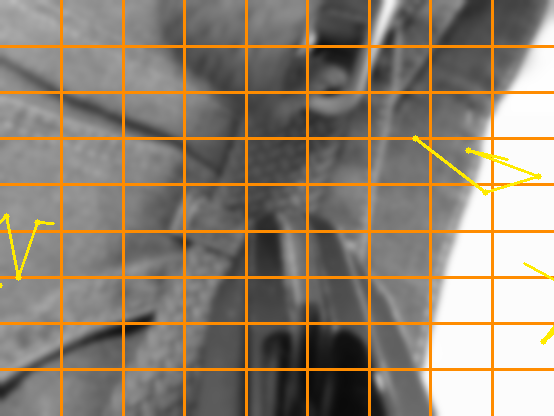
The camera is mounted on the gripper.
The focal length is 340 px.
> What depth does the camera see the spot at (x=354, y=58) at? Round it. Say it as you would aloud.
Nine centimetres.
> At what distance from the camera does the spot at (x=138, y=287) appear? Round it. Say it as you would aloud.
Nine centimetres.
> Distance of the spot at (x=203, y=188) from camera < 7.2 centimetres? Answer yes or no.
No.
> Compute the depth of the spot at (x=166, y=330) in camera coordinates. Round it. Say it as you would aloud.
Eight centimetres.
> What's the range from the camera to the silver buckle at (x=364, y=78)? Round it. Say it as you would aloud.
Nine centimetres.
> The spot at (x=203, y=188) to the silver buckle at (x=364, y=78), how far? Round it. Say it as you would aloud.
Six centimetres.
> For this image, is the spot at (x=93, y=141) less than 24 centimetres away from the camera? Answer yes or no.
Yes.
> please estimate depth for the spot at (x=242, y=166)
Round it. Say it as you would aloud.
Ten centimetres.
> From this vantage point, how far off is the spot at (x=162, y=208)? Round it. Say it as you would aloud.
Ten centimetres.
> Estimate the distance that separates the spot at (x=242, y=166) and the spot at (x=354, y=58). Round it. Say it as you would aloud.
Four centimetres.
